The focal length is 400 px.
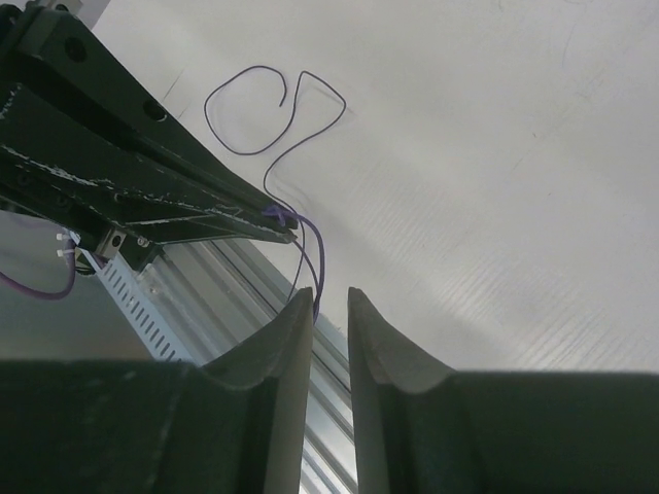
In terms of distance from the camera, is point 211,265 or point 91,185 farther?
point 211,265

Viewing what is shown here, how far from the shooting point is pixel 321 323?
35.6cm

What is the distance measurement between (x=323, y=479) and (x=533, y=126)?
33.3 centimetres

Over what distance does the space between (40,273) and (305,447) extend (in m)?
0.427

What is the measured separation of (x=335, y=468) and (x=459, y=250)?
8.16 inches

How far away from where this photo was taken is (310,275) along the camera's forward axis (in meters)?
0.367

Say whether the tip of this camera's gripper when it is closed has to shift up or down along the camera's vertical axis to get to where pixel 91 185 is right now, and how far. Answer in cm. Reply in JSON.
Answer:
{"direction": "up", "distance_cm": 4.4}

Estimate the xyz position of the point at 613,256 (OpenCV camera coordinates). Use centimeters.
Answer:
(19.7, 0.3, 27.8)

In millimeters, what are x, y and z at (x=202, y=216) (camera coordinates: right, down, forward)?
(-61, -17, 189)

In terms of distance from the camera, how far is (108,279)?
0.470 meters

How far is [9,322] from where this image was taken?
0.532 m

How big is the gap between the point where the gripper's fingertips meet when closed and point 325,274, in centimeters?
21.2

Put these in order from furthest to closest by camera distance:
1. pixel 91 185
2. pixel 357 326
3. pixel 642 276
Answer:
pixel 642 276
pixel 91 185
pixel 357 326

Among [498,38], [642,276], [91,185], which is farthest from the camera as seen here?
[498,38]

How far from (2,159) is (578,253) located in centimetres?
33.0

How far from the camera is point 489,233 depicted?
1.025 feet

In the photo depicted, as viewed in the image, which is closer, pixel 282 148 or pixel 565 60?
pixel 565 60

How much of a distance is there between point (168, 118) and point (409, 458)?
6.31 inches

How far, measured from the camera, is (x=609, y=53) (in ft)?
0.981

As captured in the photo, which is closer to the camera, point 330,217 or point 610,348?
point 610,348

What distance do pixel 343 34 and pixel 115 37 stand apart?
350 millimetres

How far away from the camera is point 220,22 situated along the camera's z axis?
466 millimetres

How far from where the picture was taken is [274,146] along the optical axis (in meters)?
0.406

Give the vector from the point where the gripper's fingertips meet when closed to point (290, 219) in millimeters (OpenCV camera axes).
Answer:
(-18, -33, 44)

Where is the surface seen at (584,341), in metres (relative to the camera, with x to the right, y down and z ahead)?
(0.176, 0.062, 0.277)

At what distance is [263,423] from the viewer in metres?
0.051

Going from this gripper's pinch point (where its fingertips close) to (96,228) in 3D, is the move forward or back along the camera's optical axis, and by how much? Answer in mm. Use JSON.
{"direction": "forward", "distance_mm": 41}
